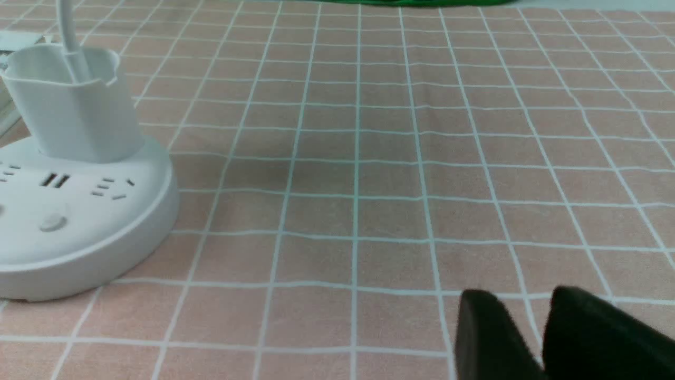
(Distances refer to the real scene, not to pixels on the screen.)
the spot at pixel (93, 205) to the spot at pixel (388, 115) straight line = 23.9 cm
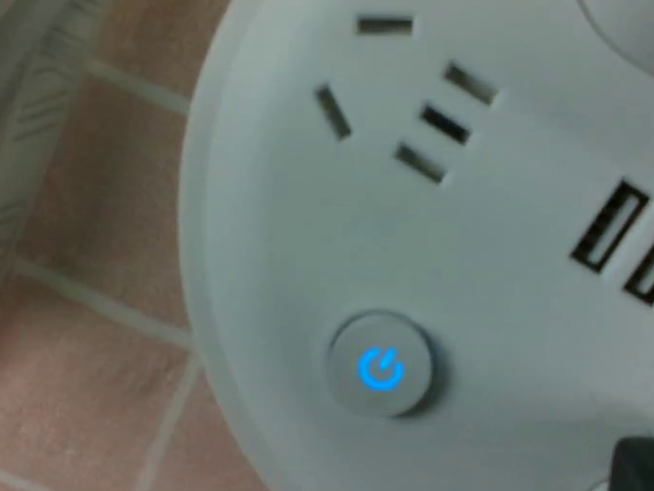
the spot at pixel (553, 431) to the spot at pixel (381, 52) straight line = 6.0 cm
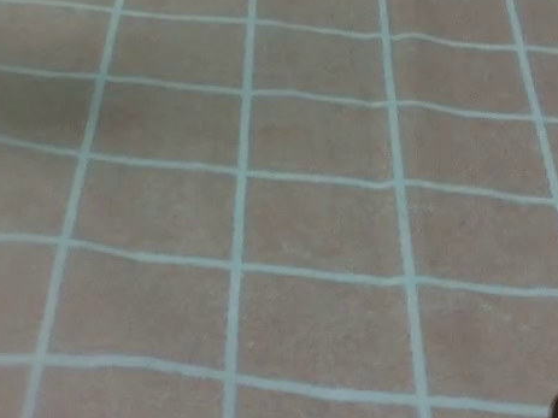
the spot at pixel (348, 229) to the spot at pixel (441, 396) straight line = 6.1 cm
